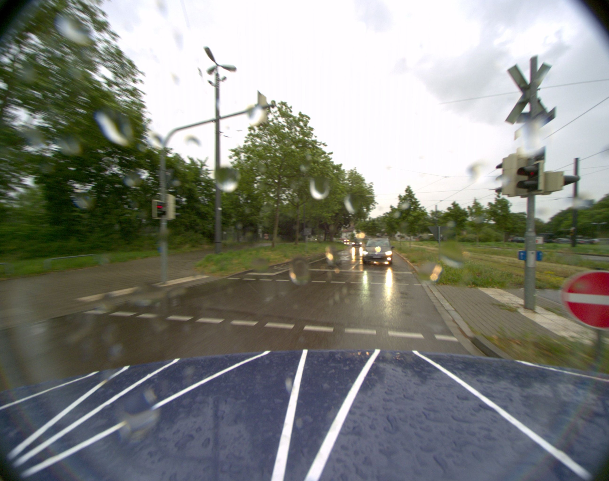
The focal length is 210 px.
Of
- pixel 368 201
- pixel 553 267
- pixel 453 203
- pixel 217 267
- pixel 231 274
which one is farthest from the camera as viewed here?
pixel 368 201

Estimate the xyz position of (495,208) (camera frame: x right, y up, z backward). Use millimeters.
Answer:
(19877, 3557, -22368)

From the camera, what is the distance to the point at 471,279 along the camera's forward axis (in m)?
7.17

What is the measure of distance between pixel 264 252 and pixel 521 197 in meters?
15.8

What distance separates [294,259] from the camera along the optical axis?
16.3 meters

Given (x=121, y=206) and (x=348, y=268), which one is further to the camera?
(x=121, y=206)

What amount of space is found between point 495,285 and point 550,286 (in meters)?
2.27

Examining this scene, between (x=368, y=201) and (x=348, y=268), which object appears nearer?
(x=348, y=268)

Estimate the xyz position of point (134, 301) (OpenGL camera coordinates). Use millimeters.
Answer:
(-4794, -1633, -6006)

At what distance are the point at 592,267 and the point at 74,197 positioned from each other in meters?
31.2

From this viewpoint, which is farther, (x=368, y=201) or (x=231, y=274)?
(x=368, y=201)

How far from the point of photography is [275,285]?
7963mm

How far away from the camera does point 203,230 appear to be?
2146cm

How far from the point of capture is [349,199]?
41044 millimetres

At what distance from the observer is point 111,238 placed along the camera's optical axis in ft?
48.8

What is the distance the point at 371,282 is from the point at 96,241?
17563 millimetres

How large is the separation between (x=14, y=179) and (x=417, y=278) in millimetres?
35140

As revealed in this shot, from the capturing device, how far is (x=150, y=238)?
58.7 feet

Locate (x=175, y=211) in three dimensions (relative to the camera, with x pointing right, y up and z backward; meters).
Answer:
(-4.59, 1.10, -7.52)

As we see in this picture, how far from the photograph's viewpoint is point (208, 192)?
2321 cm

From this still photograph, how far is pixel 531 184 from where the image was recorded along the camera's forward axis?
4296 millimetres

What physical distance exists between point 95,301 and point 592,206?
94.3 m

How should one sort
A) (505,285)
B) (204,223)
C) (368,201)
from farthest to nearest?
(368,201)
(204,223)
(505,285)
